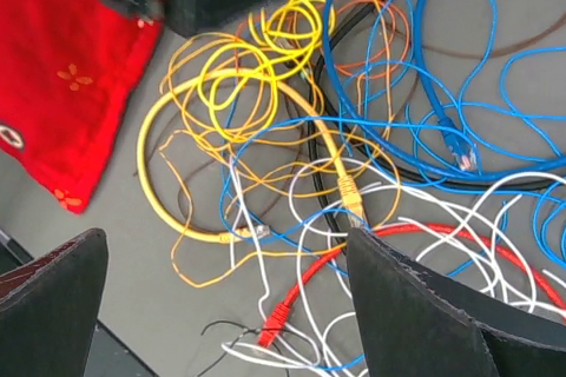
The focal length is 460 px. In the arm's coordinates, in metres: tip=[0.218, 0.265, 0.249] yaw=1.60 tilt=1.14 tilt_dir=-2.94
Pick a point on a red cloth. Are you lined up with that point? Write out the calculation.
Red cloth: at (32, 63)
Going straight down, the gripper lands at: (335, 268)
Error right in the picture ≈ -0.253 m
Error up in the picture ≈ 0.183 m
Picture right, in the arm's axes = (cos(yaw), sin(yaw)) = (cos(1.60), sin(1.60)) = (-0.029, 1.000)
Picture up, in the arm's axes = (-sin(yaw), cos(yaw)) = (-1.000, -0.029)
Move = error right × picture right + error up × picture up = -0.253 × (-0.029, 1.000) + 0.183 × (-1.000, -0.029) = (-0.176, -0.258) m
Goal = tip + move = (0.218, 0.265) + (-0.176, -0.258) = (0.042, 0.007) m
Distance to move = √((-0.176)² + (-0.258)²) = 0.312 m
Lined up (within 0.02 m)? 0.312 ≥ 0.02, so no
